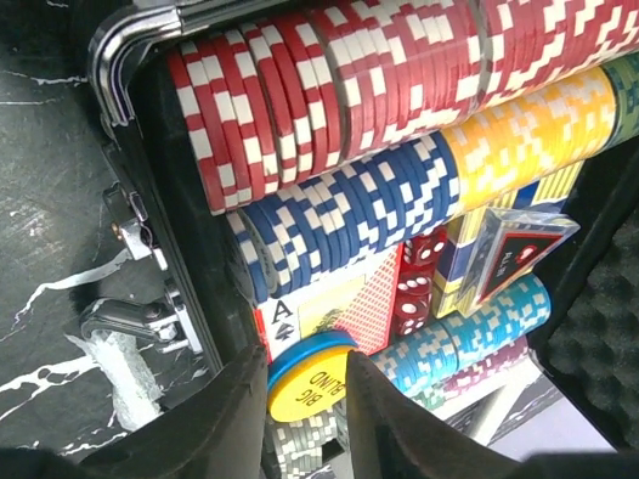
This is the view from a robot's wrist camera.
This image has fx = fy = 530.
depth reading for the yellow disc seen at x=307, y=389 (cm)	23.3
